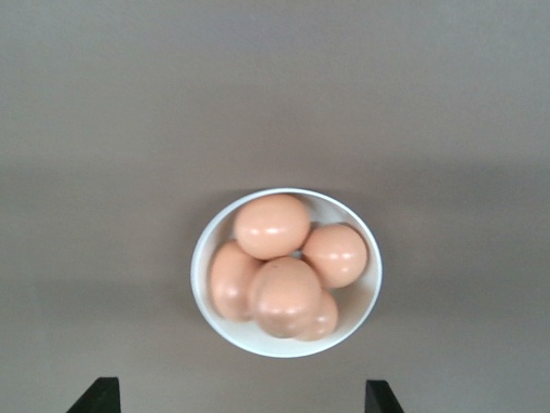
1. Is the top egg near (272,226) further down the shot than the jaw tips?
no
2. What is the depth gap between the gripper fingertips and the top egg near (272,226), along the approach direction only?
roughly 8.9 centimeters
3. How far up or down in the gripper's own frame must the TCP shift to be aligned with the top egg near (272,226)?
up 5.6 centimeters
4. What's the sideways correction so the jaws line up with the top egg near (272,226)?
right 1.1 centimeters
